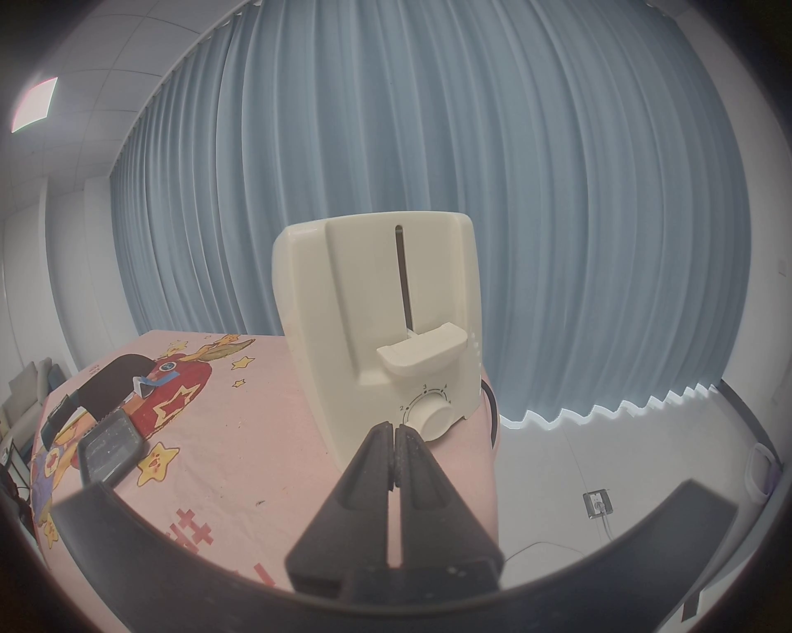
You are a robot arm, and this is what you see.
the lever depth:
10.7 centimeters.
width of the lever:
2.2 centimeters.
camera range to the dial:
12.0 centimeters.
